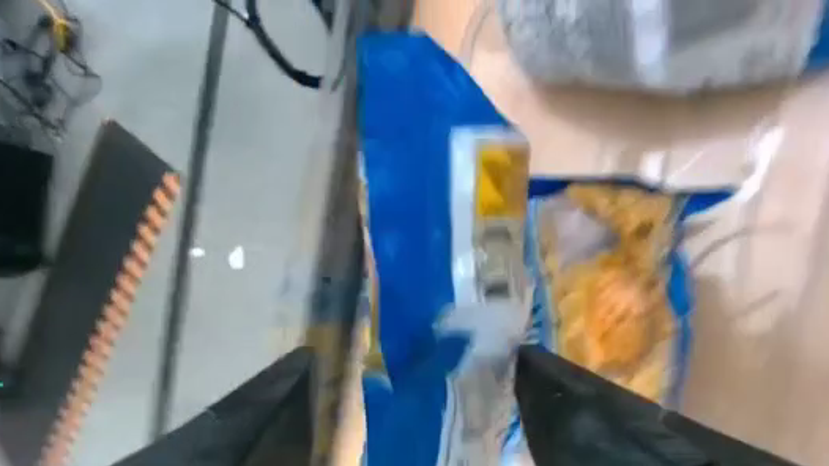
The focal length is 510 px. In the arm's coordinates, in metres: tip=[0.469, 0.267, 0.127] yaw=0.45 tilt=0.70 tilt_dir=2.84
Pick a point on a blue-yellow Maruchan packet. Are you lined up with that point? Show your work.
Blue-yellow Maruchan packet: pixel (432, 315)
Where the gripper would land if it went straight down: (420, 377)
Offset right in the image ≈ 0.009 m
Offset up in the image ≈ 0.012 m
Image right, in the arm's axes = (cos(yaw), sin(yaw)) = (cos(0.45), sin(0.45)) = (0.900, 0.435)
Image up, in the arm's axes = (-sin(yaw), cos(yaw)) = (-0.435, 0.900)
Move = offset right · image right + offset up · image up = 0.009 · (0.900, 0.435) + 0.012 · (-0.435, 0.900) = (0.003, 0.015) m
Goal = tip + move = (0.469, 0.267) + (0.003, 0.015) = (0.472, 0.282) m
Length of the move = √(0.003² + 0.015²) = 0.015 m
Lined up (within 0.02 m)? 0.015 < 0.02, so yes
